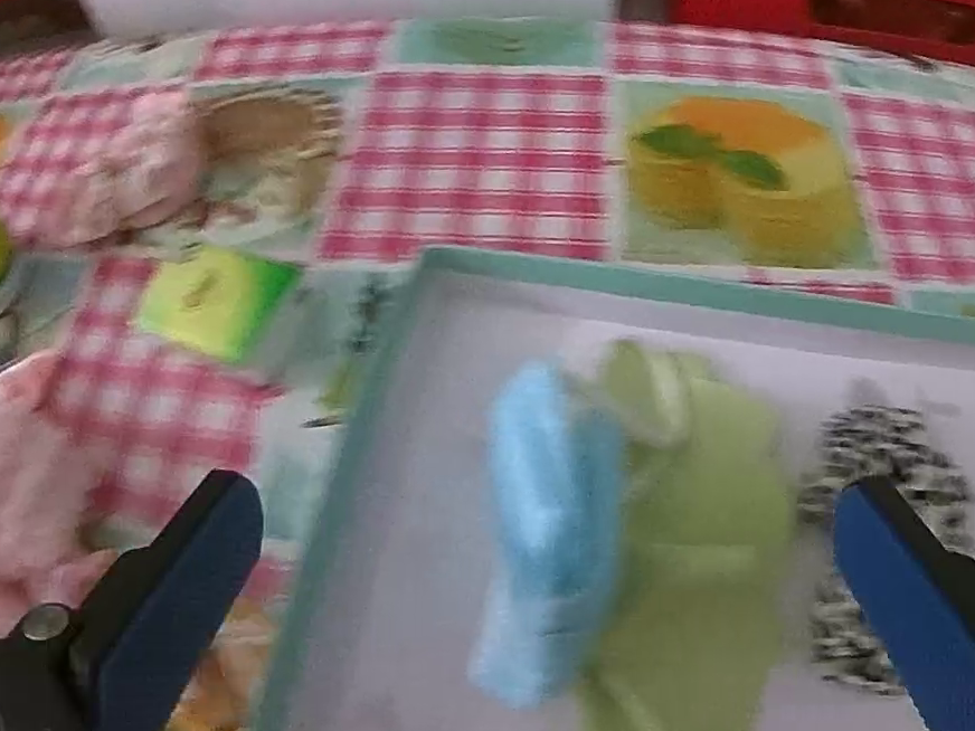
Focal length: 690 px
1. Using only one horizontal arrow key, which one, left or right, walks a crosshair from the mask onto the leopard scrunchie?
Right
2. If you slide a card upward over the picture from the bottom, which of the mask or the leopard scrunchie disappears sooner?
The mask
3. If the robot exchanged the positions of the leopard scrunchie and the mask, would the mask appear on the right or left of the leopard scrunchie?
Right
